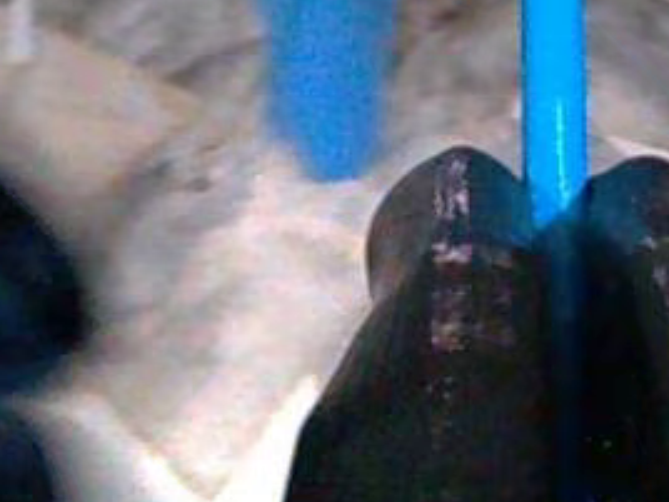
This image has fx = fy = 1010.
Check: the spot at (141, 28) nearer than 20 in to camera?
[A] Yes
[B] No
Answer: B
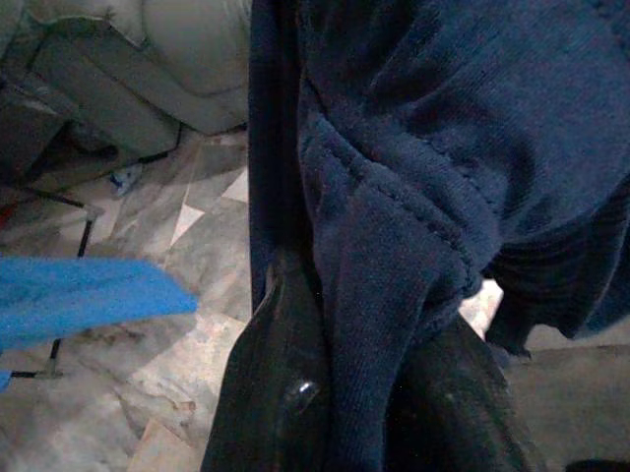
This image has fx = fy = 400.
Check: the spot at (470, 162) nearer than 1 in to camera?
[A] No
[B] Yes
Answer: A
